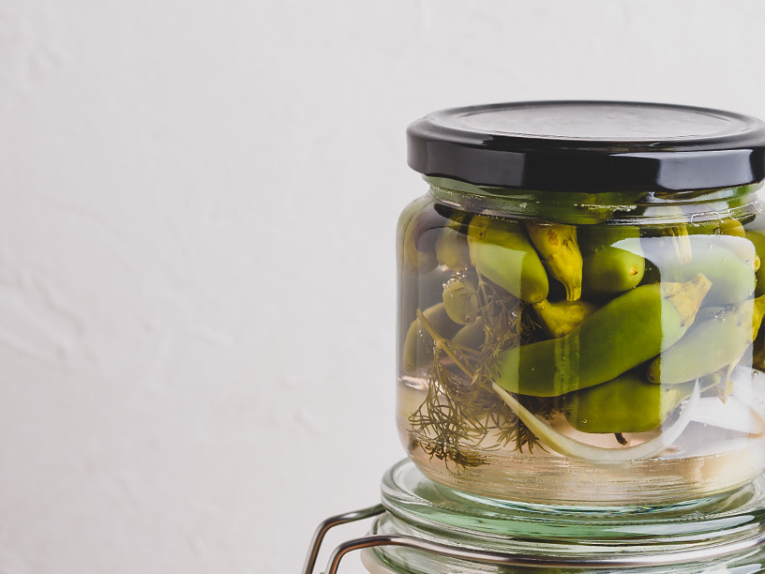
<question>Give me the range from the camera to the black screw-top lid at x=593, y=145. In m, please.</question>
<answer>It's roughly 0.490 m from the lens.</answer>
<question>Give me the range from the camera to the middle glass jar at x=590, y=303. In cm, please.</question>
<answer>About 48.3 cm from the camera.</answer>
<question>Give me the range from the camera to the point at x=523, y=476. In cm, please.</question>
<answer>Around 49.3 cm.</answer>
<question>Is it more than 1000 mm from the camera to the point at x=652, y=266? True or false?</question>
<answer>False.</answer>
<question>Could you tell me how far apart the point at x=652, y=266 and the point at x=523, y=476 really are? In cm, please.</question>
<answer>They're about 5.5 cm apart.</answer>
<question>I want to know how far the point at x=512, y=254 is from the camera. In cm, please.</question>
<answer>About 48.6 cm from the camera.</answer>
